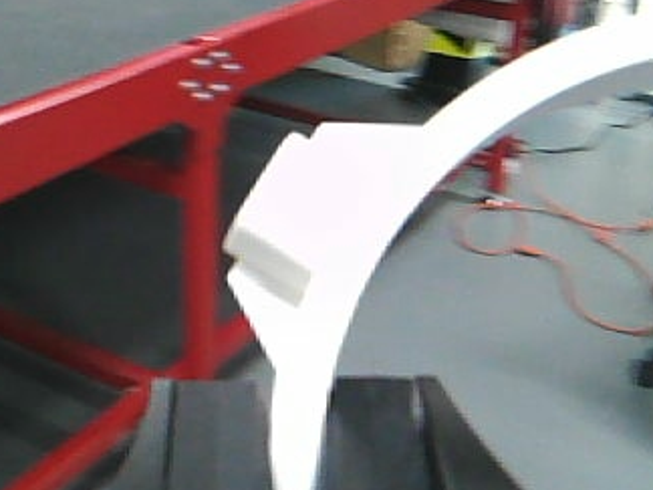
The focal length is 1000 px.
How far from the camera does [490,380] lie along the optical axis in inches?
86.55

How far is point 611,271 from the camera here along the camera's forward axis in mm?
2632

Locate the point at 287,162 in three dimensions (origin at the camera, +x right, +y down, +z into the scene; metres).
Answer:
(-0.007, -0.015, 0.176)

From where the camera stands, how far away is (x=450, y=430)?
0.338ft

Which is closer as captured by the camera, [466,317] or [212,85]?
[212,85]

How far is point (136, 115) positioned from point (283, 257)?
1.041 metres

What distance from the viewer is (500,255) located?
2.701m

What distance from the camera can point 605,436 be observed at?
2.050 meters

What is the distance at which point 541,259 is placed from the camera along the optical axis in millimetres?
2691

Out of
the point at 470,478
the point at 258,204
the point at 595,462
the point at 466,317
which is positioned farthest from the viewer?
the point at 466,317

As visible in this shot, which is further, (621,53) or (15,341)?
(15,341)

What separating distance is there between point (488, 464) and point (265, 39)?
1.406m

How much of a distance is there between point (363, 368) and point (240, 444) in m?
2.061

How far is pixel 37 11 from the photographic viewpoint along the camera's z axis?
53.36 inches

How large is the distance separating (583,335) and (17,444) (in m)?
1.291

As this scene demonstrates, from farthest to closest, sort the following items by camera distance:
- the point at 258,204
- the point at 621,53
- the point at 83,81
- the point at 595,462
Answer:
the point at 595,462, the point at 83,81, the point at 258,204, the point at 621,53

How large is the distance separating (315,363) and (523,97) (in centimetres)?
4.0

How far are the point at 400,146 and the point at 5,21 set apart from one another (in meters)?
1.271

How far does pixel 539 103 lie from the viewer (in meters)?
0.118

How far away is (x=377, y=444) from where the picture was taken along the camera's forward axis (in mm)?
100

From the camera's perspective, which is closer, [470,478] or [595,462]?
[470,478]

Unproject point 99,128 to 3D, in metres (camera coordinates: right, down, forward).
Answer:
(-0.253, -0.131, 1.106)

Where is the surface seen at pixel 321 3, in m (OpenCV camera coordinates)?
(-0.006, -0.405, 1.652)
